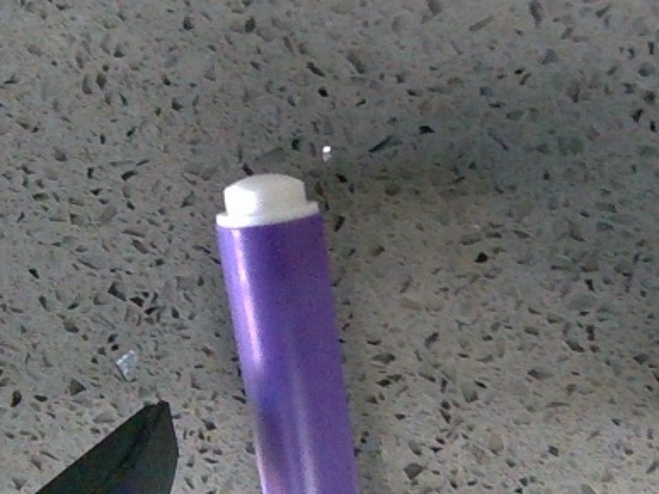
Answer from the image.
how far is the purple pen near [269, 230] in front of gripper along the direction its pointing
about 0.8 cm
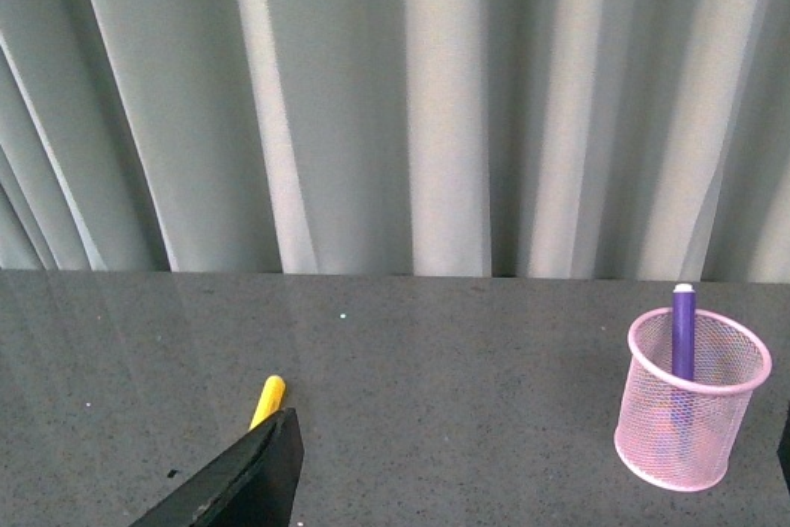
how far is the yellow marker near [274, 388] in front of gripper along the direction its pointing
about 29.6 cm
